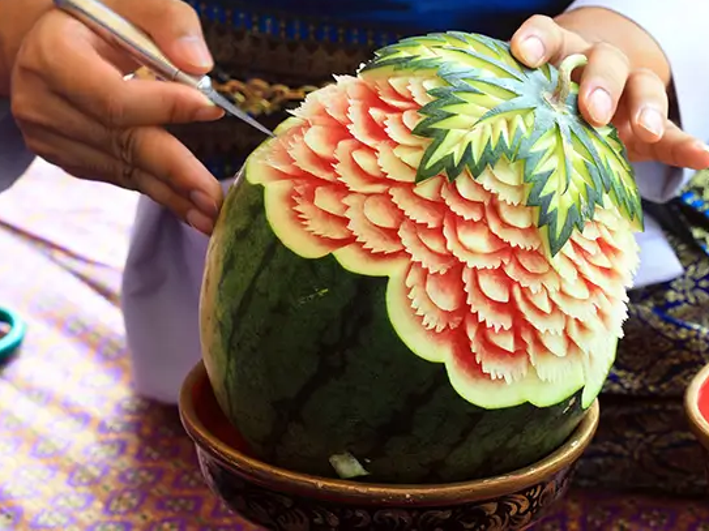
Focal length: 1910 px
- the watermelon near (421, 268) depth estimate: 91.3 cm
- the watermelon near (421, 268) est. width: 20.2 cm
